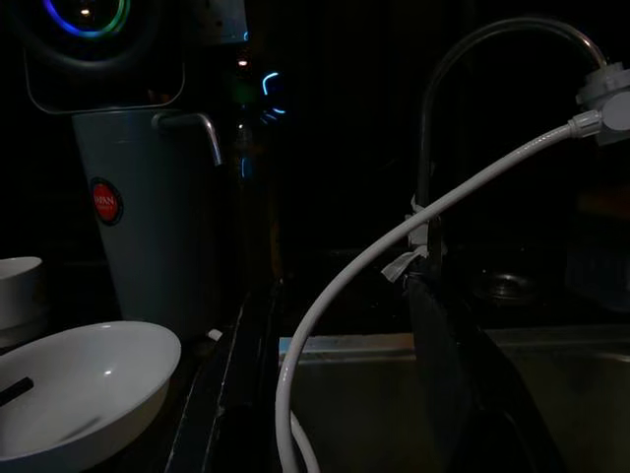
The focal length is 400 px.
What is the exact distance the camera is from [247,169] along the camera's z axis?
18.14 inches

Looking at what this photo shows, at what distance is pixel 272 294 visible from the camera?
95mm

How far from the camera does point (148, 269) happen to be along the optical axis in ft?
1.424

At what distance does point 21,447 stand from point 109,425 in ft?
0.339

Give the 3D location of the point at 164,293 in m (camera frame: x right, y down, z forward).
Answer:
(-0.162, 0.075, 0.444)

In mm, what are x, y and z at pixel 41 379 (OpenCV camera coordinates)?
(-230, 132, 344)

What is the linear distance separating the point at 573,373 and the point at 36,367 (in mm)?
541

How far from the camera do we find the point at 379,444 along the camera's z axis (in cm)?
47.5

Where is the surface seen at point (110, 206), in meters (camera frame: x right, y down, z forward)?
(-0.207, -0.019, 0.415)

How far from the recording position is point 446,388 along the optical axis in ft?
0.255

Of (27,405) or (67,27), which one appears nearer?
(27,405)

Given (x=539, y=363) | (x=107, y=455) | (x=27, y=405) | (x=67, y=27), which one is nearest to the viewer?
(x=107, y=455)

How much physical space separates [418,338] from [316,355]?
0.388m

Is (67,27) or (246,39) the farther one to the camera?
(246,39)

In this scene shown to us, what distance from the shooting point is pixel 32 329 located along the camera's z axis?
1.561ft

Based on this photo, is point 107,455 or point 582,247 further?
point 582,247

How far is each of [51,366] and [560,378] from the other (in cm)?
52.0

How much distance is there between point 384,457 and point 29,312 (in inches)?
17.72

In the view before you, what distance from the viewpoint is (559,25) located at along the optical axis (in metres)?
0.360

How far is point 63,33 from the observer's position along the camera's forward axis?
0.394 meters

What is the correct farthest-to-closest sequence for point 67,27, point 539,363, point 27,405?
point 539,363, point 67,27, point 27,405

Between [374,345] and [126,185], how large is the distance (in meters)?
0.321

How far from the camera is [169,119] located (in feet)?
1.274
